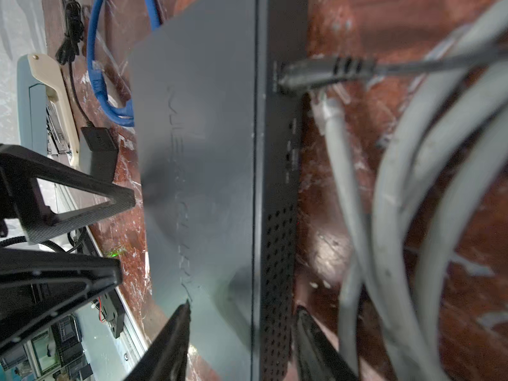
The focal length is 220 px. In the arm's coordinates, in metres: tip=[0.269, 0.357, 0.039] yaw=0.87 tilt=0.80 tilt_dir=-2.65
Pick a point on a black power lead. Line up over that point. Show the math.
Black power lead: at (297, 81)
Spot straight below the gripper: (235, 314)
Error right in the picture ≈ 0.023 m
Error up in the picture ≈ 0.086 m
Picture right, in the arm's axes = (cos(yaw), sin(yaw)) = (cos(0.87), sin(0.87)) = (0.645, 0.764)
Picture up, in the arm's axes = (-sin(yaw), cos(yaw)) = (-0.764, 0.645)
Move = error right × picture right + error up × picture up = 0.023 × (0.645, 0.764) + 0.086 × (-0.764, 0.645) = (-0.051, 0.073) m
New position = tip + move = (0.269, 0.357) + (-0.051, 0.073) = (0.218, 0.430) m
Distance to move = √((-0.051)² + 0.073²) = 0.089 m
Lined up before moving (within 0.02 m)? 0.089 ≥ 0.02, so no
